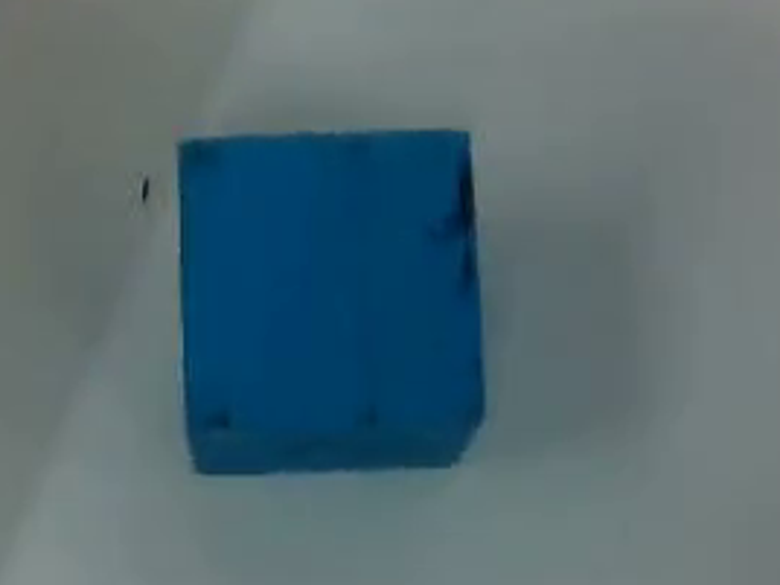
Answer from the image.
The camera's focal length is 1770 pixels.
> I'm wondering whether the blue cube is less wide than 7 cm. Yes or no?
yes
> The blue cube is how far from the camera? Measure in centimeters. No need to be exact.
around 29 cm
